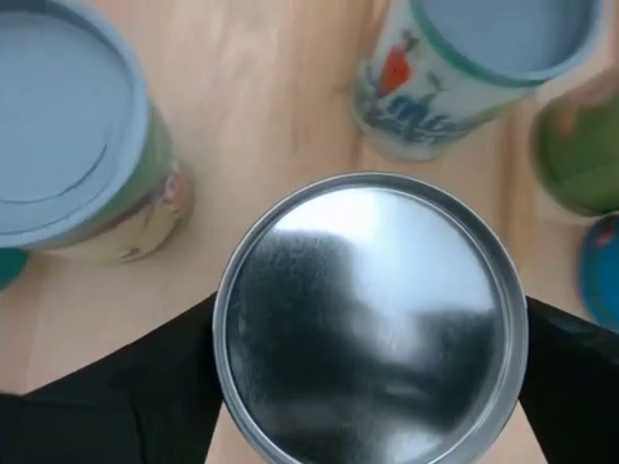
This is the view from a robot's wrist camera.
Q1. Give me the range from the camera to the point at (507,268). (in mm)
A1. Depth: 93 mm.

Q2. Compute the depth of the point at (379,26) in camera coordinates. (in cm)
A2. Close to 15 cm.

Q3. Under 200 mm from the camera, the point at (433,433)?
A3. Yep

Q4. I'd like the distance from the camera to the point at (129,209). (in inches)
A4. The camera is 5 in from the point at (129,209).

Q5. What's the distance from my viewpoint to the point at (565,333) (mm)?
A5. Depth: 76 mm.

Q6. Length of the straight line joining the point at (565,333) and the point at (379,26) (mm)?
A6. Somewhere around 125 mm.

